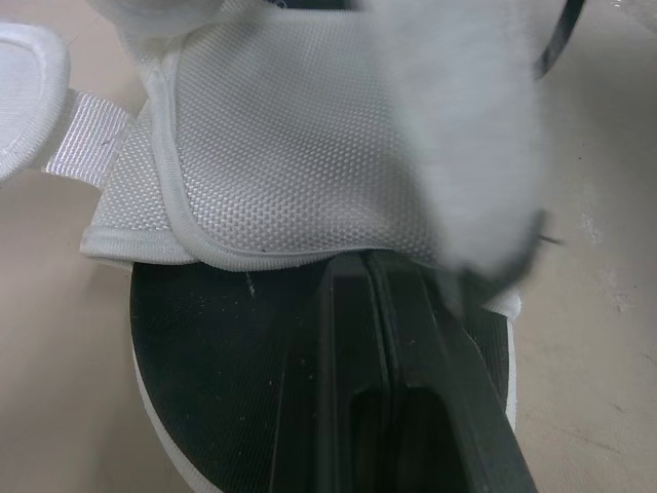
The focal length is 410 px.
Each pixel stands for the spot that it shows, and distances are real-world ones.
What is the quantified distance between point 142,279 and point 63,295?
1.16 inches

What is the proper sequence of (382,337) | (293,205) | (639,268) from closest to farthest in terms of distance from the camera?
(382,337), (293,205), (639,268)

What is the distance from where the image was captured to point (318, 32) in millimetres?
116

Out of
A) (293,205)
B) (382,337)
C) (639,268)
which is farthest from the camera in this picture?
(639,268)

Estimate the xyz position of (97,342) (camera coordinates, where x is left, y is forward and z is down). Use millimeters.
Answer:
(62, 105, 25)

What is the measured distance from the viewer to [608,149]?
15.8cm

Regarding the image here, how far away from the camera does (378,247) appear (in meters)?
0.08

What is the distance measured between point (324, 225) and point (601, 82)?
0.589ft

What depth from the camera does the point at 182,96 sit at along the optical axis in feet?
0.36

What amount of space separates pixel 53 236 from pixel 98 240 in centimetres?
3.7

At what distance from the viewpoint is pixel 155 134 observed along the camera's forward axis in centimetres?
10.4

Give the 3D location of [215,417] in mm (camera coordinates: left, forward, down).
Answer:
(25, 87, 37)

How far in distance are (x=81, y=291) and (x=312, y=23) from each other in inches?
4.09

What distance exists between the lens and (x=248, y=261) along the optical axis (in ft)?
0.31

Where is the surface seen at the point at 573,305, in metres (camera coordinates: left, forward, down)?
(-0.072, 0.118, 0.017)

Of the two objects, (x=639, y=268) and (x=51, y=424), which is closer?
(x=51, y=424)

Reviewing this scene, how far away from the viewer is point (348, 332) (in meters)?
0.06

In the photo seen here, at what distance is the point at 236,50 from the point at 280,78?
0.02 m

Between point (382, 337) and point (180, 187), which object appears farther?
point (180, 187)

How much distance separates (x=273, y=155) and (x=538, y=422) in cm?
9.4

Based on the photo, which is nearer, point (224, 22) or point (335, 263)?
point (335, 263)

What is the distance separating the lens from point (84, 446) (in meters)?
0.09

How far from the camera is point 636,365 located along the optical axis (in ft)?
0.35
